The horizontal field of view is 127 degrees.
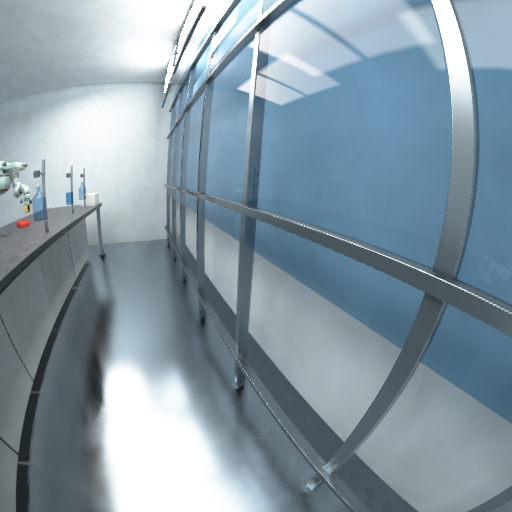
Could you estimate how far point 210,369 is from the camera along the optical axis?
4.817ft

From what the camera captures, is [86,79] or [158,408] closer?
[158,408]

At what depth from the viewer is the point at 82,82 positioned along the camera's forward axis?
2515 millimetres

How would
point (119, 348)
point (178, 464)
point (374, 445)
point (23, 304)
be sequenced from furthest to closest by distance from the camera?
point (119, 348)
point (23, 304)
point (178, 464)
point (374, 445)

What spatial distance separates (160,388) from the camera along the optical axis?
1.232 meters

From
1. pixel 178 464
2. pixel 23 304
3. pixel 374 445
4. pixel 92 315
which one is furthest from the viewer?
pixel 92 315

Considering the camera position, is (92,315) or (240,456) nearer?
(240,456)

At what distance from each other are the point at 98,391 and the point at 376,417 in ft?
5.084

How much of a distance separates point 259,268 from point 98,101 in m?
4.540

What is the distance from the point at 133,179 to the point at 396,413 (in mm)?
4803

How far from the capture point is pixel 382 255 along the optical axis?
0.413m

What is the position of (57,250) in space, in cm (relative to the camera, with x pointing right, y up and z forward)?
(-206.6, 5.7, 177.4)

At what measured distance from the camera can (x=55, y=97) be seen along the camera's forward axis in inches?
96.19

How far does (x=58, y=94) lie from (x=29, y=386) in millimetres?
4872

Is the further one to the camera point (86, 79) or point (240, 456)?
point (86, 79)

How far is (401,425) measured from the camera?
0.538m

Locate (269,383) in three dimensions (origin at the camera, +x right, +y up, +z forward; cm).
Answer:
(9.1, -85.7, 138.7)

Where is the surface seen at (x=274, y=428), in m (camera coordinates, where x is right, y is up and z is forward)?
(0.104, -0.974, 1.046)

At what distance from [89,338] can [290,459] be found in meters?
1.761

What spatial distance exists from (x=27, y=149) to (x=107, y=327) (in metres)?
4.162

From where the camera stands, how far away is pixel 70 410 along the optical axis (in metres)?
0.853

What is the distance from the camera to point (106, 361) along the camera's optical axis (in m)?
1.338

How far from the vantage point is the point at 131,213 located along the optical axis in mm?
4044
